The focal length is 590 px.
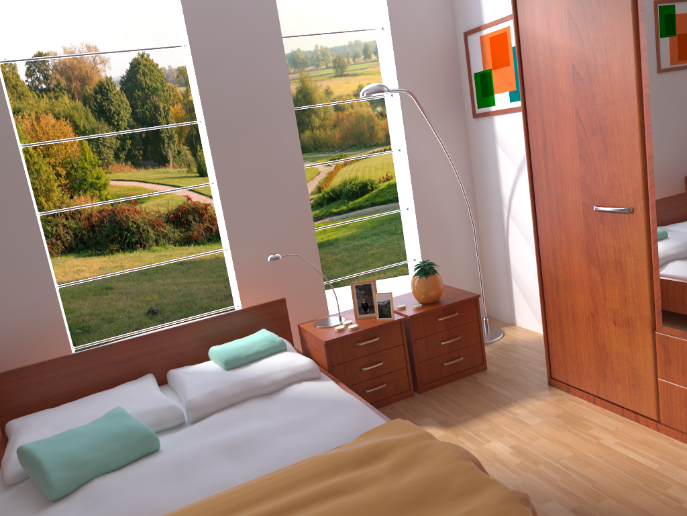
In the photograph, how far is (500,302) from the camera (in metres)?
3.92

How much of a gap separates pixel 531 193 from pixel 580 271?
0.43 metres

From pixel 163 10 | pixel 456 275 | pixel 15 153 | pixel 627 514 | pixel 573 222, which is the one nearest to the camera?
pixel 627 514

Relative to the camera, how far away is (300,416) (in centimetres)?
235

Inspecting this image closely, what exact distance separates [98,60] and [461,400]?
12.8 feet

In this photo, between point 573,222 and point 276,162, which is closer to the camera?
point 573,222

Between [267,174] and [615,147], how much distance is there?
180 centimetres

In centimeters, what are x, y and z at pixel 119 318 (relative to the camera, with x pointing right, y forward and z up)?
(-191, 508, -52)

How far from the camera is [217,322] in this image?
10.0ft

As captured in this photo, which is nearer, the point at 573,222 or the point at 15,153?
the point at 573,222

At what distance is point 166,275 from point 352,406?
3304mm

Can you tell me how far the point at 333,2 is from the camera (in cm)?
522

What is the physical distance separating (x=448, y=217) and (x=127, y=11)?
124 inches

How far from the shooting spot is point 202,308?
536cm

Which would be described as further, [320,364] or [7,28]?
[7,28]

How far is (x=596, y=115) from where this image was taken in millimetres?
2321

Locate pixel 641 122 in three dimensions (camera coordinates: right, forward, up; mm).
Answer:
(1076, 2152, 489)

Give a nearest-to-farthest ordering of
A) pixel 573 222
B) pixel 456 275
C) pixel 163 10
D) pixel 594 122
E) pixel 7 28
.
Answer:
1. pixel 594 122
2. pixel 573 222
3. pixel 456 275
4. pixel 7 28
5. pixel 163 10

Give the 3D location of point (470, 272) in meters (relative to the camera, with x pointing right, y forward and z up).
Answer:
(0.85, 3.97, -0.10)

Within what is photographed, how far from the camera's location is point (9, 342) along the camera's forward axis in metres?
2.90

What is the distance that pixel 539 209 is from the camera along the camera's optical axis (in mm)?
2724

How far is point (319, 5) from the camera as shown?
17.1 feet

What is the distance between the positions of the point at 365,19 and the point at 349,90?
0.62 meters
